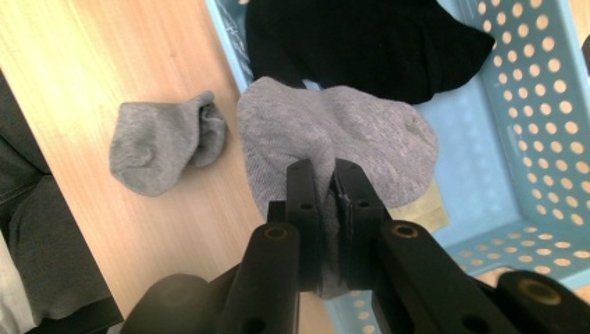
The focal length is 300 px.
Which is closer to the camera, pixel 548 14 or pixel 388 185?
pixel 388 185

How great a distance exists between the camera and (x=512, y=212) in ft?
0.946

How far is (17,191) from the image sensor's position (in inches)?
15.16

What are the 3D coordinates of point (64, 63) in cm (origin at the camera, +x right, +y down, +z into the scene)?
(-20.9, -9.4, 27.2)

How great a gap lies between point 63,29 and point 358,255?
32.8 centimetres

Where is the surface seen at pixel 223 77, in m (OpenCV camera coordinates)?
(-0.065, -0.081, 0.274)

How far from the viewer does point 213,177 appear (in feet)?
0.938

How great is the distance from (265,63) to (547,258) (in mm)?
269

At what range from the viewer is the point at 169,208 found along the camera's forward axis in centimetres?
29.0

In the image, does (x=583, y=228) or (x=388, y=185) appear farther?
(x=583, y=228)

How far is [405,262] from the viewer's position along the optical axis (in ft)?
0.198

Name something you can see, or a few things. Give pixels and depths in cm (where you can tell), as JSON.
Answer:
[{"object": "black sock", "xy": [362, 42], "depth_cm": 25.8}, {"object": "pale yellow sock", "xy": [423, 209], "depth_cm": 28.1}, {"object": "grey sock", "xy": [334, 135]}, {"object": "light blue basket", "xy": [536, 105], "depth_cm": 23.2}]

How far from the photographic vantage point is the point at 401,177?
0.144 metres

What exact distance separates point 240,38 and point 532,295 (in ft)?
0.743

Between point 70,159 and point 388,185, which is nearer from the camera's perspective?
point 388,185

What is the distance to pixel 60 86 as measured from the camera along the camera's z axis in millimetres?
275

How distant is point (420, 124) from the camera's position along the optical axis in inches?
6.22

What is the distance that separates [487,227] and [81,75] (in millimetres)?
407
